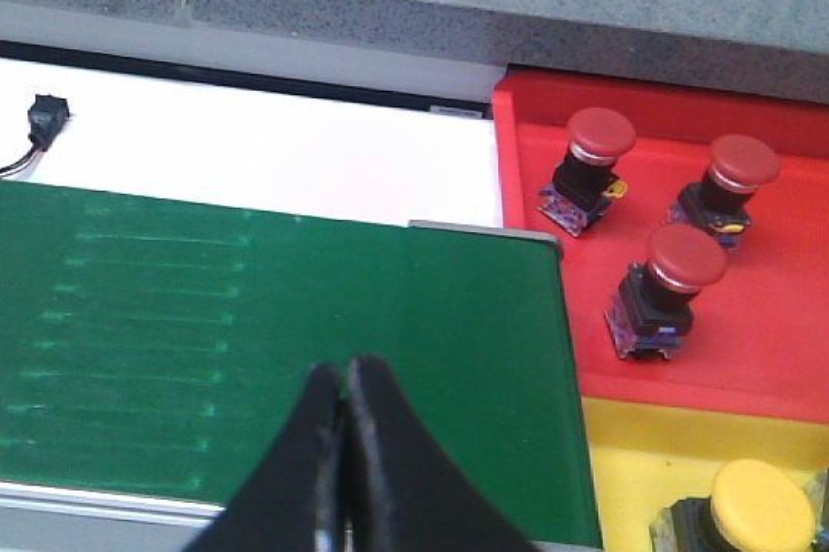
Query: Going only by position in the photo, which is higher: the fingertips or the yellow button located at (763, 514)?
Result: the fingertips
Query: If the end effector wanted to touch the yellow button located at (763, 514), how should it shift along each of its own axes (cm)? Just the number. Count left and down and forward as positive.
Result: (-16, 14, 13)
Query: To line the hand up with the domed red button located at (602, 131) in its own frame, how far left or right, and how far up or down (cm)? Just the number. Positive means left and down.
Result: (-14, 4)
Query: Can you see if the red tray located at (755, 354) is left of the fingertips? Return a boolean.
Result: false
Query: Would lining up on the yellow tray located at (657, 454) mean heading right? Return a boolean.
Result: true
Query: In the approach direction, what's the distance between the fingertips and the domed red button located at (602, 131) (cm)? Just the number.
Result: 32
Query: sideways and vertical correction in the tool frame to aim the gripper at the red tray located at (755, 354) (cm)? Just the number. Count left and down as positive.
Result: (-23, 15)
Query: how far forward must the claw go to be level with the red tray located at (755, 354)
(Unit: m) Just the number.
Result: 0.28
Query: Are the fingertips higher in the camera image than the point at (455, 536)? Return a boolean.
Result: true
